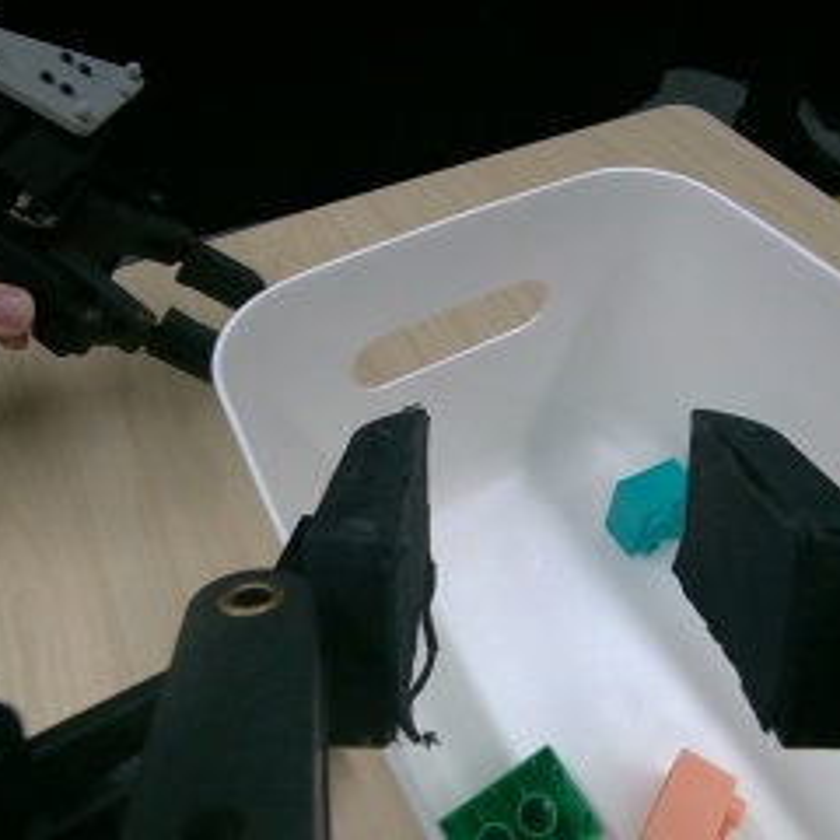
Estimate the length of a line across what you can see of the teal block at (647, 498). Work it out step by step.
True span ≈ 3.9 cm
Opposite edges: (647, 467), (647, 554)
Span in the image = 554 - 467 = 87 px
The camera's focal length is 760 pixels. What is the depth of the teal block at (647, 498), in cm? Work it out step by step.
Distance = focal length · true span / span in the image = 760 · 3.9 / 87 = 34.1 cm
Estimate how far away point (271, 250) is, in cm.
48.2
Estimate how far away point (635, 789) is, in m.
0.27
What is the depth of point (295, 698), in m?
0.06
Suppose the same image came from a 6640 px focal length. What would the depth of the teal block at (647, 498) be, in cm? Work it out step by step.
Distance = focal length · true span / span in the image = 6640 · 3.9 / 87 = 297.7 cm
